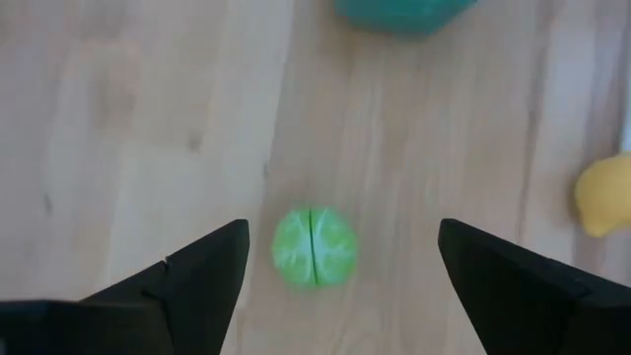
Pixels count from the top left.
1. A curtain drawn across the picture starting from the right side would cover which first, the green ball at x=314, y=246 or the yellow lemon at x=603, y=185?
the yellow lemon
2. Which side of the yellow lemon at x=603, y=185, right or left from the camera's view, is nearer to the green ball at x=314, y=246 for a hand to reach in?
left
